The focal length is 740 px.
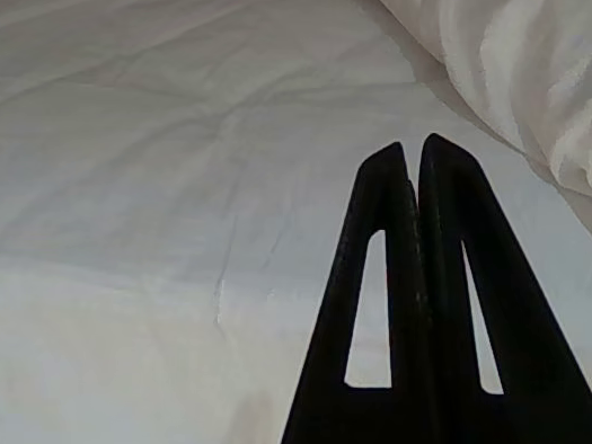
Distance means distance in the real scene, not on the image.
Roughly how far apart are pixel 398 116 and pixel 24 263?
0.845 ft

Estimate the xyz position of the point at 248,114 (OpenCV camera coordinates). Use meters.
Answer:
(-0.031, -0.075, 0.514)

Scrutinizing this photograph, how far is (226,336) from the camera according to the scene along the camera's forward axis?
0.459 meters

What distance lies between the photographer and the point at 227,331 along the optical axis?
456 mm

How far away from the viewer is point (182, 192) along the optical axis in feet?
1.557

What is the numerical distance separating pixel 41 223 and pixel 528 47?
318 mm

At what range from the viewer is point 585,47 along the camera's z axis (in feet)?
1.296

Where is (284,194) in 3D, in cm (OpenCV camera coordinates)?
(-0.5, -1.8, 46.5)

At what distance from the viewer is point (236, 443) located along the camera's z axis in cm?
53.6

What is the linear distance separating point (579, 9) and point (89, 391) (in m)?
0.406

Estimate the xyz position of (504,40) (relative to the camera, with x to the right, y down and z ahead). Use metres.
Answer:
(0.128, -0.111, 0.436)

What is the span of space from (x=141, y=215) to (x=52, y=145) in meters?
0.090

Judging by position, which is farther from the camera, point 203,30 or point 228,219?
point 203,30

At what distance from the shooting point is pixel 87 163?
0.494 metres

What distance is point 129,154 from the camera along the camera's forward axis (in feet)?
1.626

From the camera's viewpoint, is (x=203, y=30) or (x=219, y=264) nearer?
(x=219, y=264)

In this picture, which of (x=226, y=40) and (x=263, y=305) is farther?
(x=226, y=40)

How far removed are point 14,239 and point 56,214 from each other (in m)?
0.030

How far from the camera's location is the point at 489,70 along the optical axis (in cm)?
44.8

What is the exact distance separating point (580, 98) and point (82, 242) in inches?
12.09

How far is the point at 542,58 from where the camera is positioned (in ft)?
1.362
